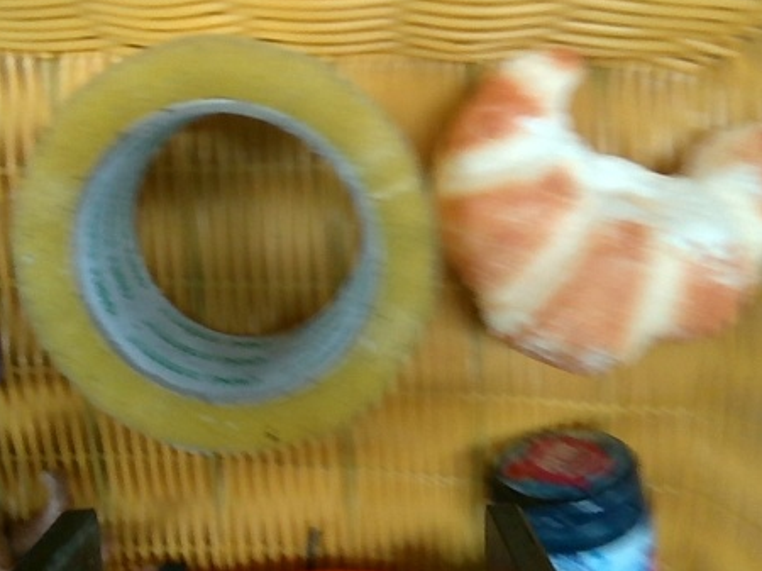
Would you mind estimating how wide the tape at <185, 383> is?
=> 4.4 in
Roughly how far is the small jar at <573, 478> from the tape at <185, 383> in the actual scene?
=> 4.9 in
